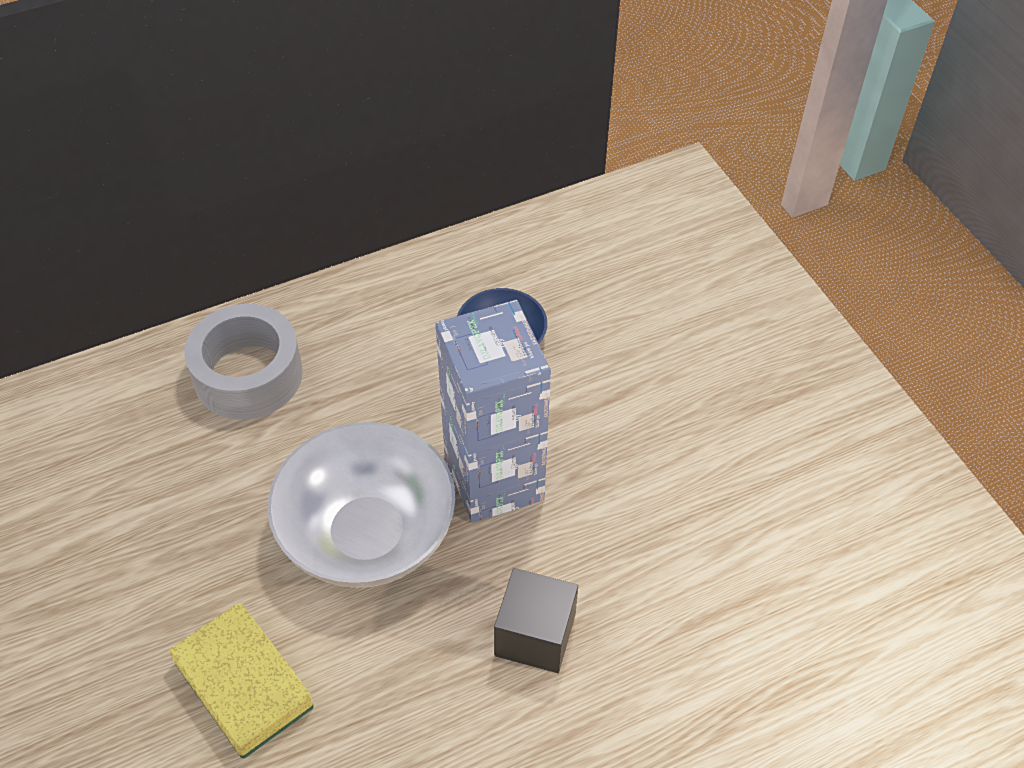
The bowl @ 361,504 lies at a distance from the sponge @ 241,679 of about 0.205 m.
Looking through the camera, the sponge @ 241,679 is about 1.039 m away.
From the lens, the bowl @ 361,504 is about 1.169 m away.
